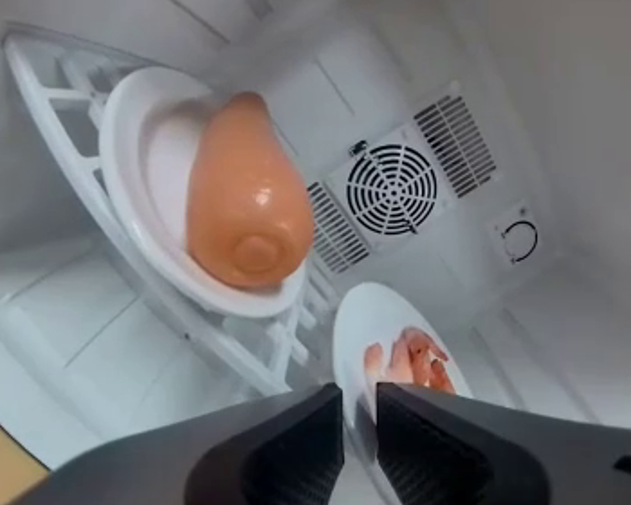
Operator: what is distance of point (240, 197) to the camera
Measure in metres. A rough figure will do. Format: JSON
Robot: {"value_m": 0.09}
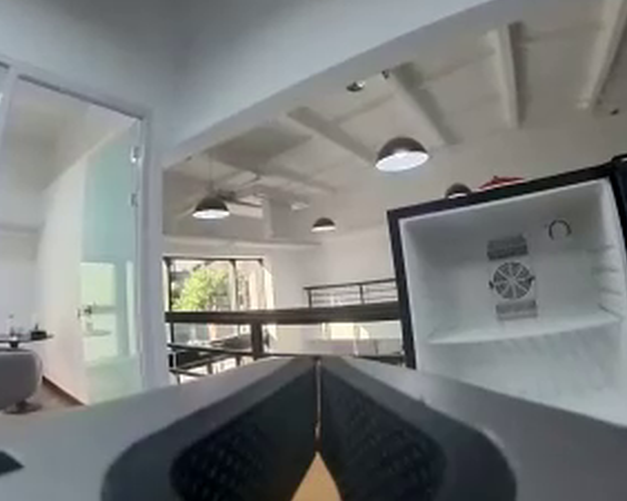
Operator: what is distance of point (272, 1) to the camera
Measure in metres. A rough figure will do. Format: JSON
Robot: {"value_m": 1.73}
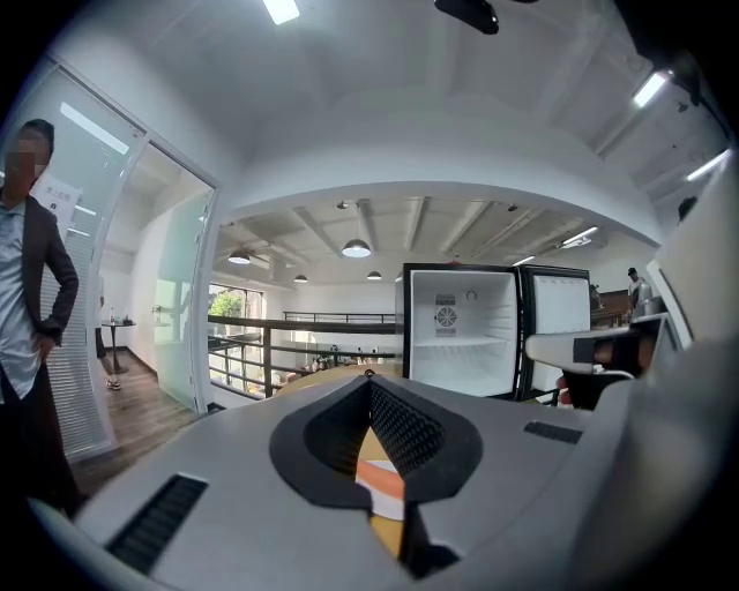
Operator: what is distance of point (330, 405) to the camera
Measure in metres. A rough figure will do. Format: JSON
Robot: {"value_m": 0.07}
